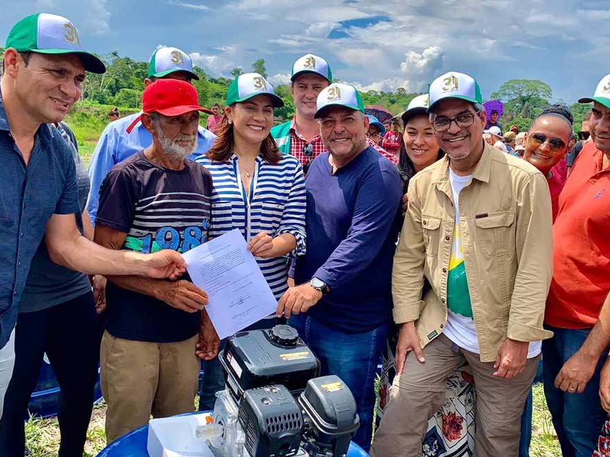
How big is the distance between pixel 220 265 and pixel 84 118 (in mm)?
37481

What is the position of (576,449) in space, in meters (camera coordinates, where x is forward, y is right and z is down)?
(2.80, 1.53, 1.24)

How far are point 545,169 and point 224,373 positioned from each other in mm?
2577

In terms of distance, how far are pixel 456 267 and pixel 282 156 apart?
1.20 metres

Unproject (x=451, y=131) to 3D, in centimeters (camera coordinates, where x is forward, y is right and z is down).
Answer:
(255, 74, -49)

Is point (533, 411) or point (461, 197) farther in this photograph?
point (533, 411)

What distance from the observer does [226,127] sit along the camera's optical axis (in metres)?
3.00

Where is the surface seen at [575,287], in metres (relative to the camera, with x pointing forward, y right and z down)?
(2.64, 1.44, 0.31)

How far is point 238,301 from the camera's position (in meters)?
2.48

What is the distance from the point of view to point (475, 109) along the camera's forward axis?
8.39 ft

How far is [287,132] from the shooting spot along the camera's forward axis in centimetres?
417

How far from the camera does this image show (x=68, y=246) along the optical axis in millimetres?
2445

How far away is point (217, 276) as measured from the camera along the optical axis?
2426 mm

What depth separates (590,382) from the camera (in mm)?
2688

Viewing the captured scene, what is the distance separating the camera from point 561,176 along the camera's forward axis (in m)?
3.55

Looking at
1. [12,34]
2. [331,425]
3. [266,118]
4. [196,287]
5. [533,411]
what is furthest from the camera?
[533,411]

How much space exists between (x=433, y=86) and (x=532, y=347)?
1.46 m

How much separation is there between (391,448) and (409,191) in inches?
55.5

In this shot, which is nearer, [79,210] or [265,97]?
[79,210]

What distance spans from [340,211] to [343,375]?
3.05 feet

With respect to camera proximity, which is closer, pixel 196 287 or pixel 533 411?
pixel 196 287

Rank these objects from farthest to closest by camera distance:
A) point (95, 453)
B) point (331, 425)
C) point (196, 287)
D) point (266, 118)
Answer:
1. point (95, 453)
2. point (266, 118)
3. point (196, 287)
4. point (331, 425)

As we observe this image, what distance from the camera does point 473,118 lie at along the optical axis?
2548 millimetres
